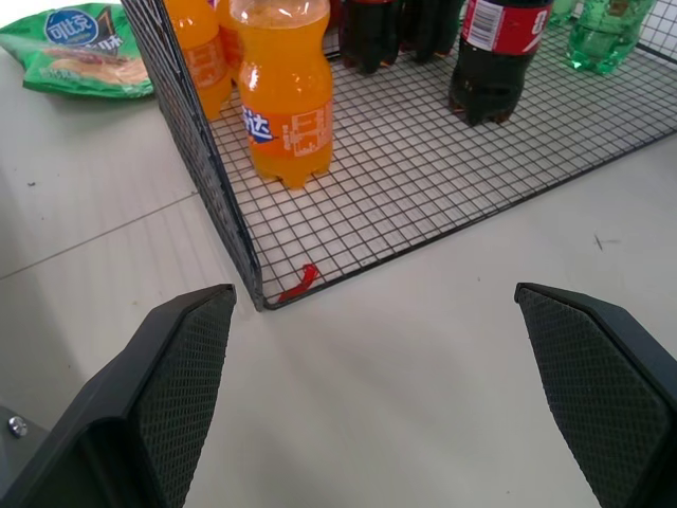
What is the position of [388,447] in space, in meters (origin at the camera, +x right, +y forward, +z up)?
(0.023, 0.187, -0.086)

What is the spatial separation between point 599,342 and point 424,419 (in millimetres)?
137

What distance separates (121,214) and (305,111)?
15.0 cm

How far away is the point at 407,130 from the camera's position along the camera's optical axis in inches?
13.83

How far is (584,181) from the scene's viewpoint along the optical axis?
1.001 ft

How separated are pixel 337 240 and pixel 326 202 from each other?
0.127ft

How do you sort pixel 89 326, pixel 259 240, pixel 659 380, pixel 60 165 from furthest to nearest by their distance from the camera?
pixel 60 165, pixel 259 240, pixel 89 326, pixel 659 380

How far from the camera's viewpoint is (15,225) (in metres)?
0.286

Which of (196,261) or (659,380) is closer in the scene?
(659,380)

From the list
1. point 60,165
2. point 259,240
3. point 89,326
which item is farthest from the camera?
point 60,165

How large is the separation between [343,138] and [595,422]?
306 mm

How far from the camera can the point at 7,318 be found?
0.238 m

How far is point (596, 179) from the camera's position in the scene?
12.07 inches

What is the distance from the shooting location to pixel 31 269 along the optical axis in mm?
262

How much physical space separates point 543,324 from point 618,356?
26mm

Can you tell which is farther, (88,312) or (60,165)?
(60,165)

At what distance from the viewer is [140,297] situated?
0.246 m

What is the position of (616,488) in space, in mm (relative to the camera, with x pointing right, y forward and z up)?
(45, 67, -38)

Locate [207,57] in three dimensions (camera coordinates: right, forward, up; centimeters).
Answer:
(-10.4, 32.9, 15.9)

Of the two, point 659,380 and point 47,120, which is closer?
point 659,380

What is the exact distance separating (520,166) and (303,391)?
0.779 feet

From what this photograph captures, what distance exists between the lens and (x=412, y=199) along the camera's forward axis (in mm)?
296

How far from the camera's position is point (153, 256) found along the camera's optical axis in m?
0.268
